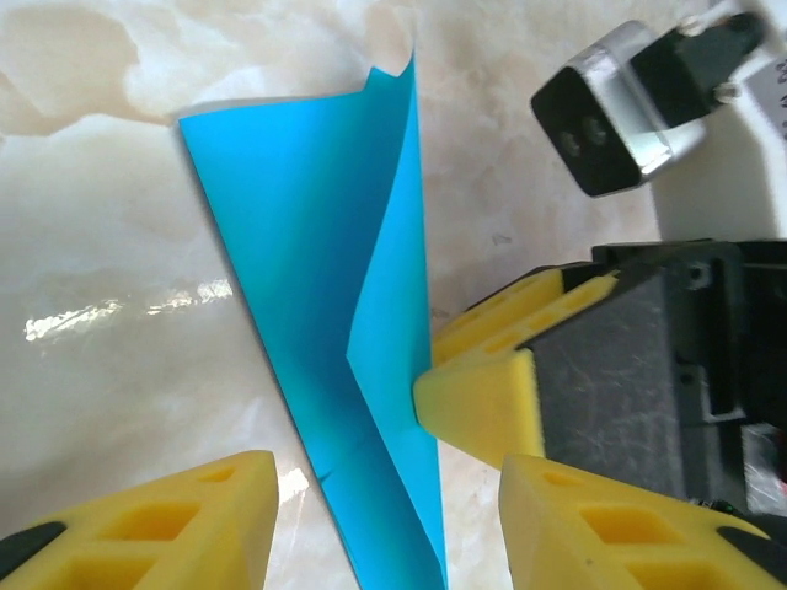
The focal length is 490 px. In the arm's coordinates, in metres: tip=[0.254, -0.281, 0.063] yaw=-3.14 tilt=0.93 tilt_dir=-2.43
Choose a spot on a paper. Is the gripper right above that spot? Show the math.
Paper: at (312, 181)
Going straight down, the gripper lands at: (259, 440)
Error right in the picture ≈ 0.013 m
Error up in the picture ≈ 0.073 m
Picture right, in the arm's axes = (cos(yaw), sin(yaw)) = (cos(-3.14), sin(-3.14)) = (-1.000, -0.002)
Picture up, in the arm's axes = (-sin(yaw), cos(yaw)) = (0.002, -1.000)
Move = error right * picture right + error up * picture up = 0.013 * (-1.000, -0.002) + 0.073 * (0.002, -1.000) = (-0.013, -0.073) m
Target = tip + move = (0.254, -0.281) + (-0.013, -0.073) = (0.241, -0.354) m
Distance to move = sqrt((-0.013)^2 + (-0.073)^2) = 0.074 m
Lined up (within 0.02 m)? 0.074 >= 0.02, so no
